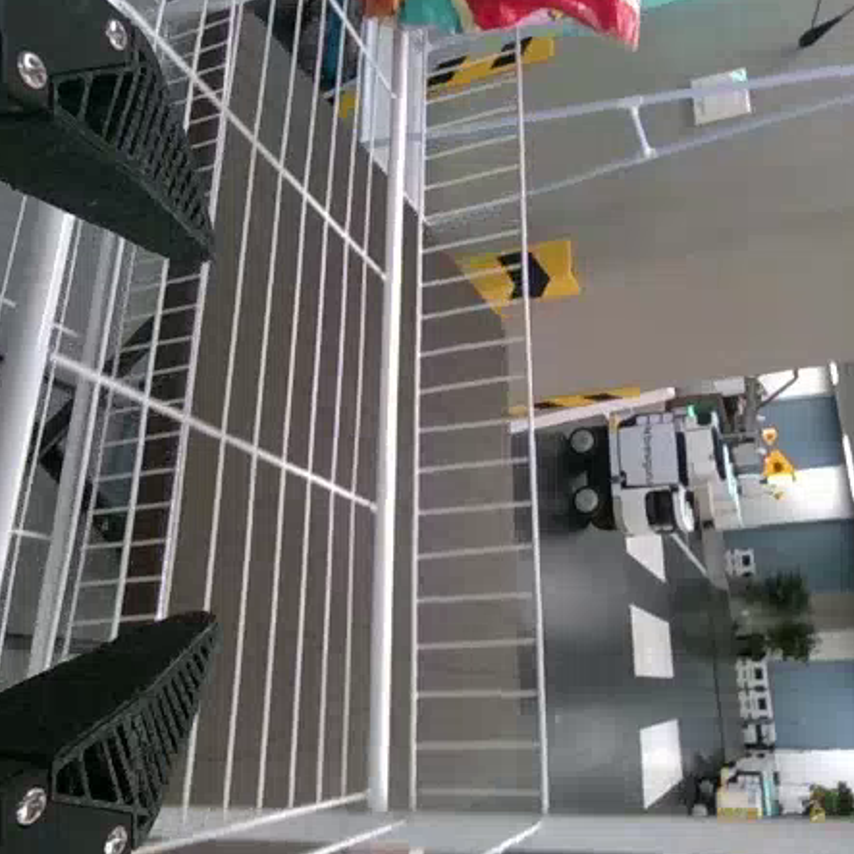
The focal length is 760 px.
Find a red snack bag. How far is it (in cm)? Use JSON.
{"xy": [504, 2], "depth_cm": 51.2}
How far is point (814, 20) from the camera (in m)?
1.64
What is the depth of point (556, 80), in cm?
185.8
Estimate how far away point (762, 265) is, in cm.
165.6
